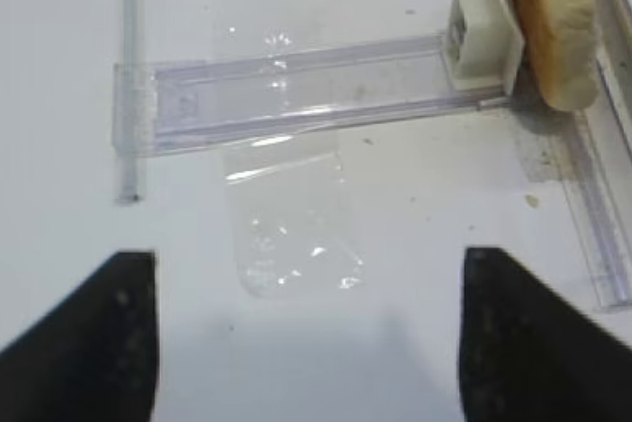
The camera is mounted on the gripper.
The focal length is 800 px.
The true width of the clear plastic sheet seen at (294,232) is 42mm.
